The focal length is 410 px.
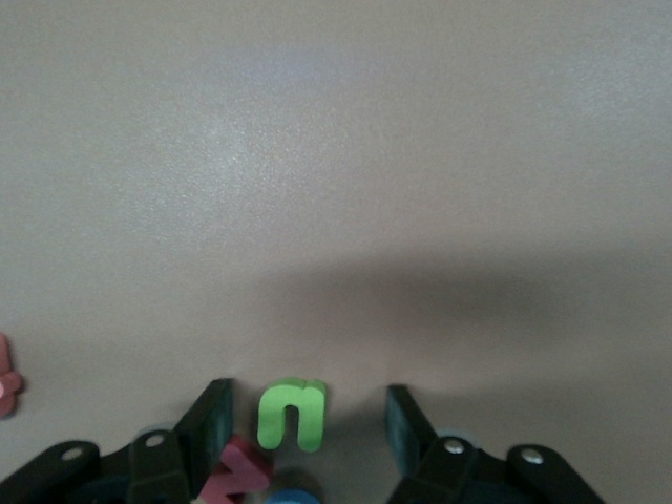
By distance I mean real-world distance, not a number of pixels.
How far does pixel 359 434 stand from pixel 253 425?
0.040m

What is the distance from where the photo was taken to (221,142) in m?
0.148

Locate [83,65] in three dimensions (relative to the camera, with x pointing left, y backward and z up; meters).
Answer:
(0.094, -0.149, 0.070)

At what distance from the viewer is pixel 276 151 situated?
0.483 ft

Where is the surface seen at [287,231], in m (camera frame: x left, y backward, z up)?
(0.019, -0.149, 0.008)

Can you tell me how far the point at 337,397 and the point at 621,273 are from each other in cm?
11.2

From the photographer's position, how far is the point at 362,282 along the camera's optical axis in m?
0.148

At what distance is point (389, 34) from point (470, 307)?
0.102 m

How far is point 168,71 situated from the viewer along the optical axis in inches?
5.81

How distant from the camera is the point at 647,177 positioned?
5.56 inches

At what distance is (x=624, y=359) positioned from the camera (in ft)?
0.476

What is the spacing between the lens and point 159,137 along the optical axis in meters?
0.149

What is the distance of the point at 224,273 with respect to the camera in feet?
0.494

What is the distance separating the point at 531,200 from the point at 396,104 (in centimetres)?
5.9

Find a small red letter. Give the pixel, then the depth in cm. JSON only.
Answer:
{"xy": [243, 466], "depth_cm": 14.7}
